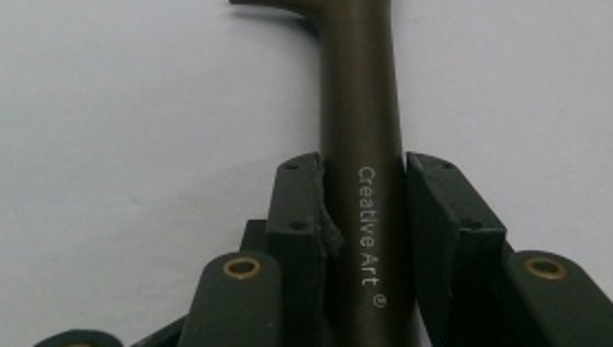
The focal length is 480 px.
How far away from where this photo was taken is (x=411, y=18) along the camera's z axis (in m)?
0.149

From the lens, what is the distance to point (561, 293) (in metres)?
0.064

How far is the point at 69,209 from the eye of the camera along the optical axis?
0.111 meters

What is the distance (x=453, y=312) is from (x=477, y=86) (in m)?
0.083

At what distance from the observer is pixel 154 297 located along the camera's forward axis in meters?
0.103

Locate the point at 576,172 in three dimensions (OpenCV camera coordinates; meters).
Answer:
(0.073, 0.000, 0.128)

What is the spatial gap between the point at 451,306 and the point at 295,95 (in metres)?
0.075

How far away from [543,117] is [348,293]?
0.289ft

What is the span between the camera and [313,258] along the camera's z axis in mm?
75

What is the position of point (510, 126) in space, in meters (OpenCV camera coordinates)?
(0.057, -0.013, 0.133)

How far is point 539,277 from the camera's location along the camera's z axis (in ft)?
0.223

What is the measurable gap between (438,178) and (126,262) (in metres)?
0.070

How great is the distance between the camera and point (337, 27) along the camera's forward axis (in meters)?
0.116

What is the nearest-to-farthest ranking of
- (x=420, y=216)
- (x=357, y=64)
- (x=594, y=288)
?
(x=594, y=288), (x=420, y=216), (x=357, y=64)

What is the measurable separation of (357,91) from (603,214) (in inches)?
2.95

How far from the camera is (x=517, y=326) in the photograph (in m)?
0.065

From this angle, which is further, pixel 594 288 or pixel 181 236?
pixel 181 236

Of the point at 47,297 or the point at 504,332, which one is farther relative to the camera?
the point at 47,297

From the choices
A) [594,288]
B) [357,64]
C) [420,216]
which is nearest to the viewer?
[594,288]

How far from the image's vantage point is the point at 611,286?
0.114 metres

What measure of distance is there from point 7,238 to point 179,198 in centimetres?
3.8

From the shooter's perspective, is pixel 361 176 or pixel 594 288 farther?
pixel 361 176

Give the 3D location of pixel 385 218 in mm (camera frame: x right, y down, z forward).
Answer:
(15, 8, 89)
